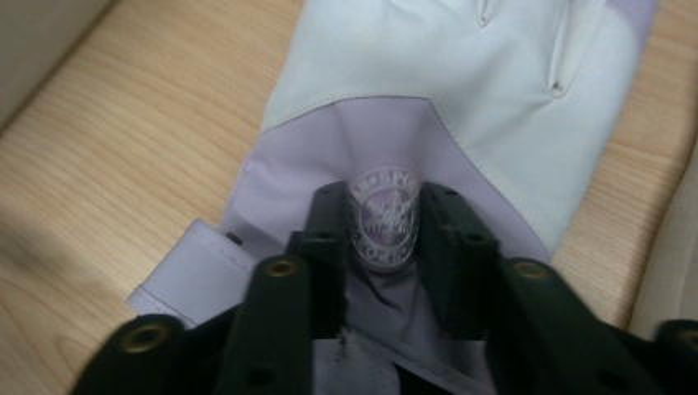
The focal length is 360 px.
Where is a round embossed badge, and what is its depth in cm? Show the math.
Location: (384, 211)
Edges: (381, 270), (385, 167)
Apparent span = √((385 − 381)² + (270 − 167)²) = 103 px
Real span ≈ 3.1 cm
Distance = focal length × real span / apparent span = 360 × 3.1 / 103 = 10.8 cm
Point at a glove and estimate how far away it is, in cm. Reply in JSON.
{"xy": [455, 94], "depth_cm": 11.7}
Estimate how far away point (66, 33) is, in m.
0.19
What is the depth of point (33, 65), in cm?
18.7
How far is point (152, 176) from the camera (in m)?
0.18
